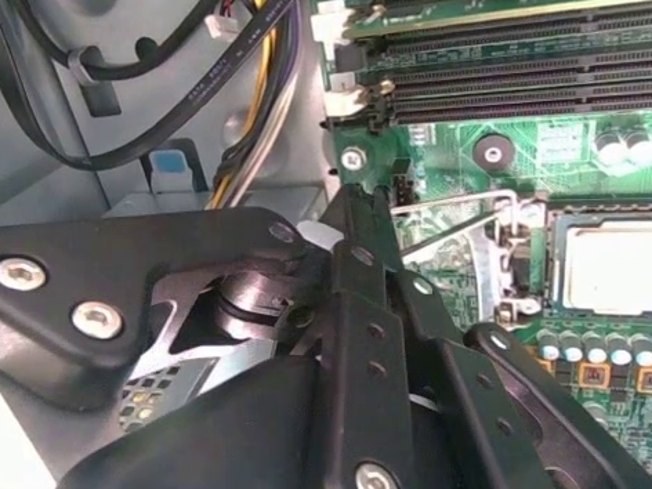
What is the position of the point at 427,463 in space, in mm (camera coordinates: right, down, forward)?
(15, 32, 79)

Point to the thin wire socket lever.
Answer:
[466, 198]

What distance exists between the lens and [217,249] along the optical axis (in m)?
0.098

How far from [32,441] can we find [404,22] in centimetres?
10.6

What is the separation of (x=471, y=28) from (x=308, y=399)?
0.110 meters

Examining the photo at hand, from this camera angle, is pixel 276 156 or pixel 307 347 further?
pixel 276 156

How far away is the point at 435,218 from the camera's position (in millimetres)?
185

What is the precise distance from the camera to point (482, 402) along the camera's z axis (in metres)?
0.087

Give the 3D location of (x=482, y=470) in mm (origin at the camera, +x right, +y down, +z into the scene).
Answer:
(22, 31, 75)

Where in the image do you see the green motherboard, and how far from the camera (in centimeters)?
(560, 158), 16.3 centimeters

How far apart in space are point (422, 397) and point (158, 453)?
50 mm

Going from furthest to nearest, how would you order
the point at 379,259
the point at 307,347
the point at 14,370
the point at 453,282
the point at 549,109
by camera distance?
the point at 453,282 → the point at 549,109 → the point at 379,259 → the point at 307,347 → the point at 14,370

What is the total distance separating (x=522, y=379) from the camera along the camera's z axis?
107 mm

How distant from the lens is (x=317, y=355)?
9.2cm

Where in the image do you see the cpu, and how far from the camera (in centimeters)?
(627, 267), 16.7 centimeters

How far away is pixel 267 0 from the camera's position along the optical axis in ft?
0.485

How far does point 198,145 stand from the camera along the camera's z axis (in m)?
0.206

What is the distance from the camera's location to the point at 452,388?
90 mm

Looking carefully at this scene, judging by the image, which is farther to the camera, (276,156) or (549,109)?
(276,156)
